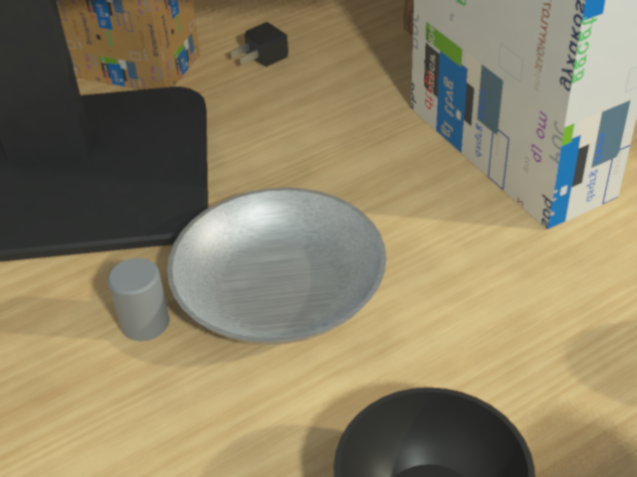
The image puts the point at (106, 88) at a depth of 0.742 m.
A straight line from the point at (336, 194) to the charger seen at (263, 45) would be 0.167 m long.
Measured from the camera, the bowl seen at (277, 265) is 0.585 m away.
